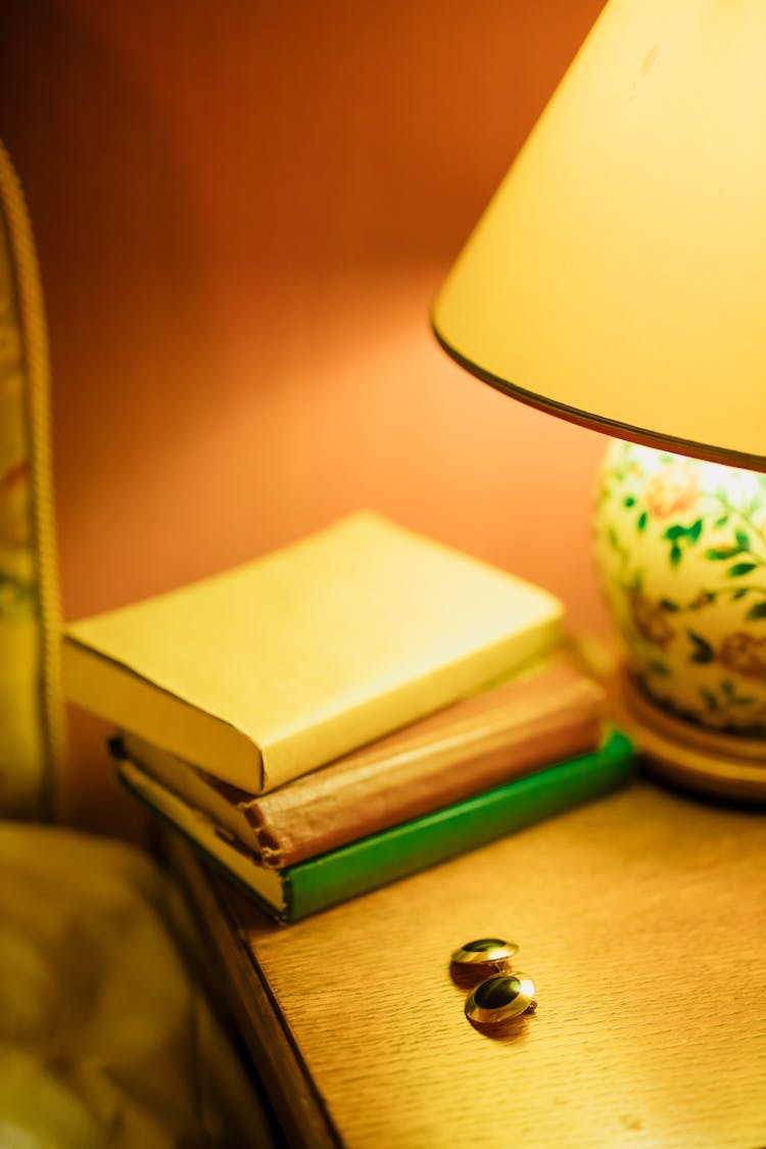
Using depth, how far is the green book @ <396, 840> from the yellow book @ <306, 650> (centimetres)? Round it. About 9 centimetres apart.
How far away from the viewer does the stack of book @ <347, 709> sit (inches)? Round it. About 26 inches.
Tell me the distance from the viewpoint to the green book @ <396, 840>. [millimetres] Roughly 663 millimetres.
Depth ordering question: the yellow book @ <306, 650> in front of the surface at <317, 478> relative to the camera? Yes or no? yes
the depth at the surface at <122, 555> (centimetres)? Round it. Estimated at 81 centimetres.
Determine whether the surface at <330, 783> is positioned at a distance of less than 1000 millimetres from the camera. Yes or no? yes
